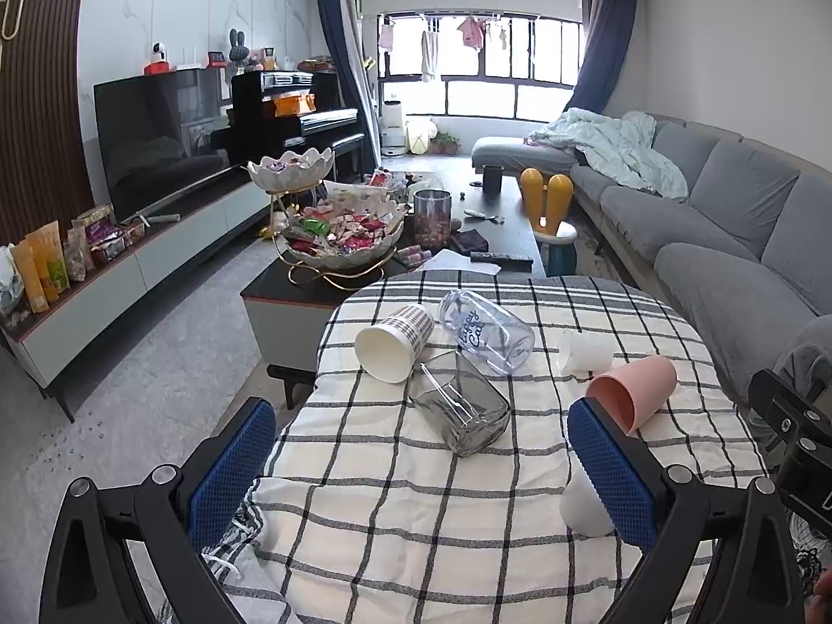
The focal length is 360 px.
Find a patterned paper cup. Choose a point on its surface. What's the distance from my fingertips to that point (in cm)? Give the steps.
Where the fingertips would meet: at (421, 391), depth ~ 13.1 cm
Patterned paper cup: at (394, 342), depth ~ 37.8 cm
Ahead = object depth - fingertip depth = 37.8 - 13.1 = 24.7 cm
Right of the fingertips ~ -2.9 cm
Down from the fingertips ~ 1.1 cm
Distance = sqrt(ahead**2 + right**2 + down**2) = sqrt(24.7**2 + (-2.9)**2 + 1.1**2) = 24.9 cm
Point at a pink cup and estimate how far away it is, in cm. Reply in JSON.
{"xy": [633, 391], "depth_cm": 29.4}
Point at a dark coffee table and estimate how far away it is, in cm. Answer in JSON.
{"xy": [264, 284], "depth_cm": 78.0}
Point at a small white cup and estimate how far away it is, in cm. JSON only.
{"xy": [584, 353], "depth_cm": 39.1}
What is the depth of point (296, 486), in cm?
28.3
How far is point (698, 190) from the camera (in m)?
1.452
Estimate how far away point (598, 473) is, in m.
0.083
